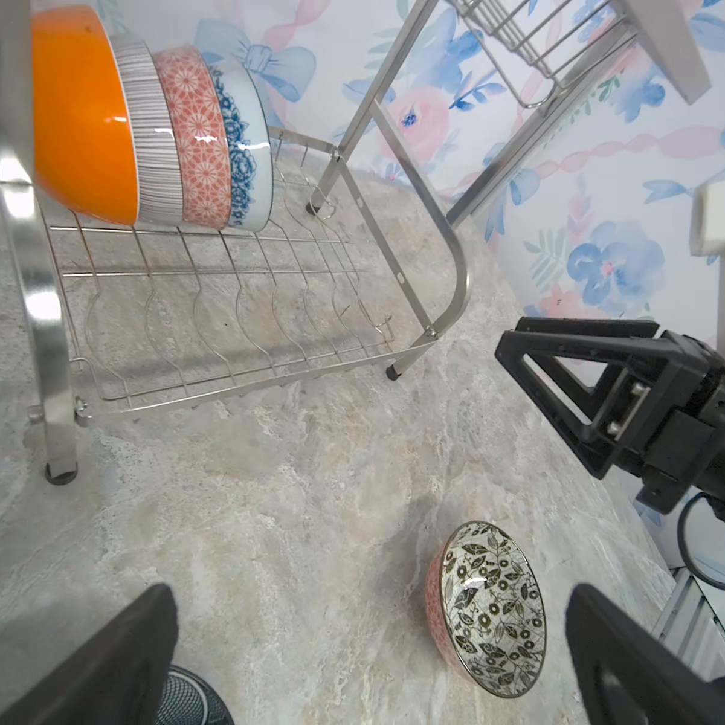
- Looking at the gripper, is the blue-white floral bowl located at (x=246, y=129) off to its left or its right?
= left
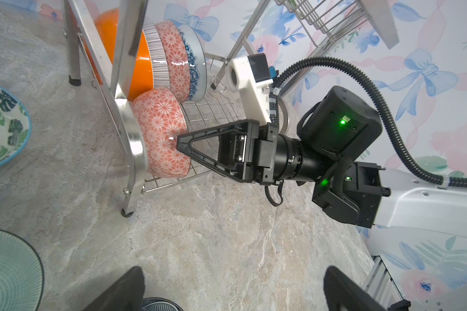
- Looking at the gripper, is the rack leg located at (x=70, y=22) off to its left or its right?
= left
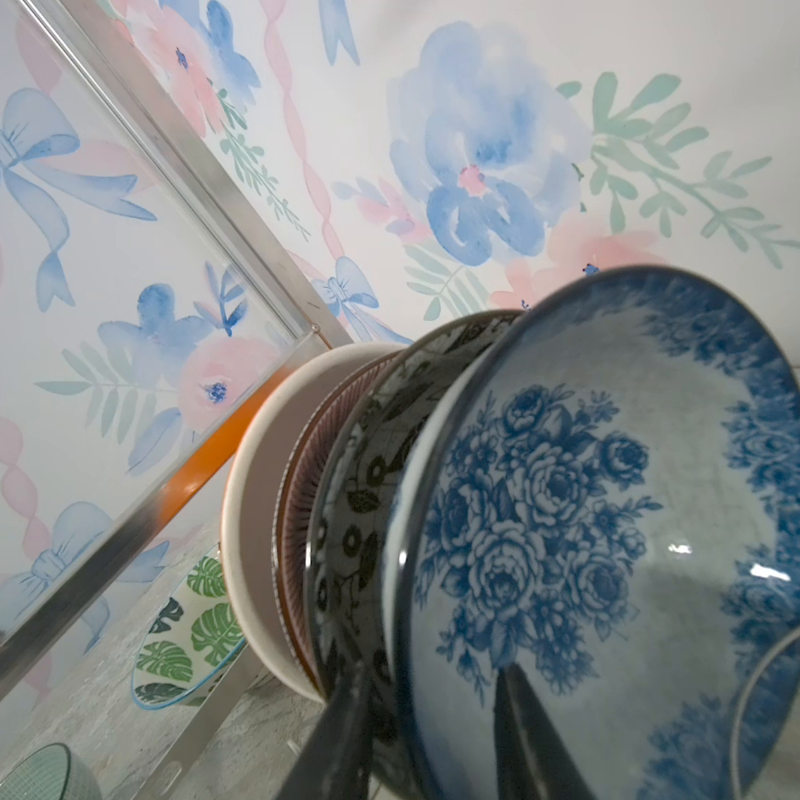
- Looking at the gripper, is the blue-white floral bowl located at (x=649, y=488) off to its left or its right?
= right
